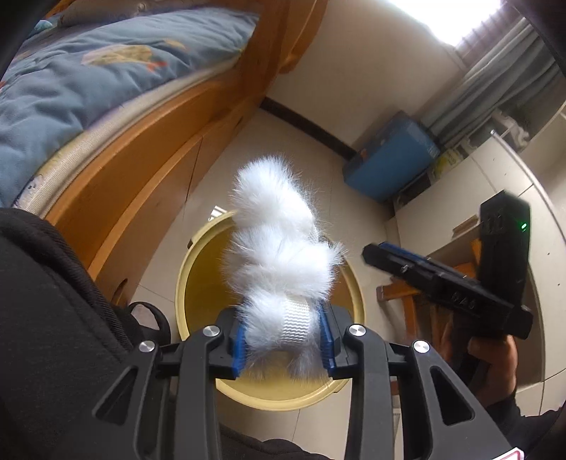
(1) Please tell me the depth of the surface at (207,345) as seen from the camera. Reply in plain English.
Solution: The z-distance from the camera to the surface at (207,345) is 6.6 centimetres.
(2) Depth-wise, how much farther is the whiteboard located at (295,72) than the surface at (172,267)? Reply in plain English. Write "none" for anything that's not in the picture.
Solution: none
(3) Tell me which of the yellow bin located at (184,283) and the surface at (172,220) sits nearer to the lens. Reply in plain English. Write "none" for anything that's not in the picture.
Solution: Out of the yellow bin located at (184,283) and the surface at (172,220), closest to the camera is the yellow bin located at (184,283).
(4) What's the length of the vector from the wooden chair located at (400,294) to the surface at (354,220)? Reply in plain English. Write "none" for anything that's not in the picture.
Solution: The segment joining the wooden chair located at (400,294) and the surface at (354,220) has a length of 37.6 centimetres.
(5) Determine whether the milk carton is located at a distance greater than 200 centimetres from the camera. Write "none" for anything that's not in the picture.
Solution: none
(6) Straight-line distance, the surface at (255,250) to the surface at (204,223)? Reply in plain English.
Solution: The Euclidean distance from the surface at (255,250) to the surface at (204,223) measures 52.4 centimetres.
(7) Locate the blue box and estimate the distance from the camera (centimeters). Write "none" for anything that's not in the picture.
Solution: (389,159), 87.8 centimetres
